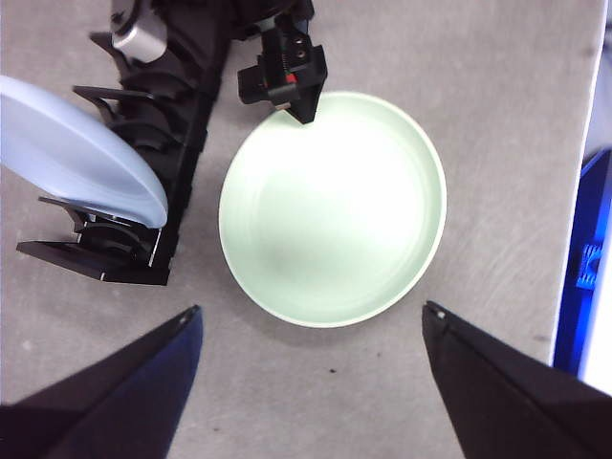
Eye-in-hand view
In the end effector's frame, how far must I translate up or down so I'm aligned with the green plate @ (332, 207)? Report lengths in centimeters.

down 4.4

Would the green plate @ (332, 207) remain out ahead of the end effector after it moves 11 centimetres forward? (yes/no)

yes

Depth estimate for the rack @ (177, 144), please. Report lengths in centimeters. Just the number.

43.7

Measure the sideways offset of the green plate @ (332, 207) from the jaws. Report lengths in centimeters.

right 1.7

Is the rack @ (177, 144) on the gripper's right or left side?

left

